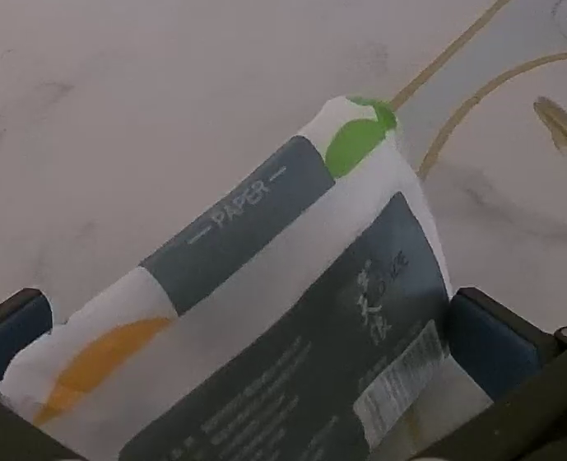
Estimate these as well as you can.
[request] The surface at (533, 342) or the surface at (173, 146): which one is farther away from the camera?
[reply] the surface at (173, 146)
[request] Range to the surface at (483, 177)?
[reply] 20.0 cm
[request] I'd like the distance from the camera to the surface at (113, 248).
[reply] 17.8 cm
